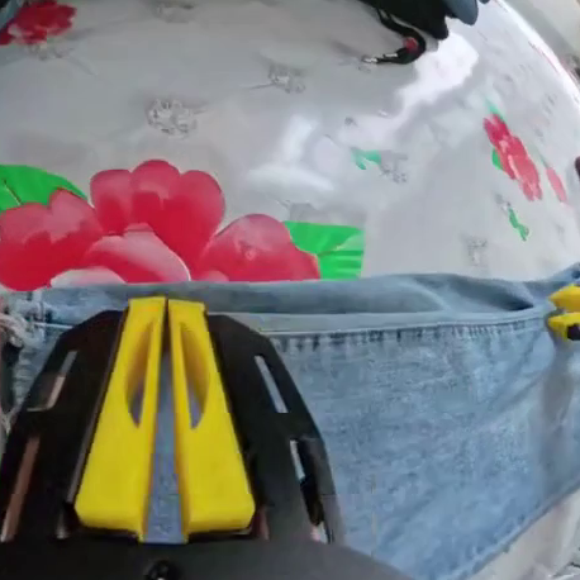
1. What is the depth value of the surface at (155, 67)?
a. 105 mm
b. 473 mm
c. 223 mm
c
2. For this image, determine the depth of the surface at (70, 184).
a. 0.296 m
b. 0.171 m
b
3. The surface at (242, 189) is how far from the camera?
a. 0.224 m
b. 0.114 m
a
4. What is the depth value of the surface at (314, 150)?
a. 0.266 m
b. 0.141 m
a
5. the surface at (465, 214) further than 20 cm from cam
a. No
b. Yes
b
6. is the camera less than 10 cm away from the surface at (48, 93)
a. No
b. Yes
a
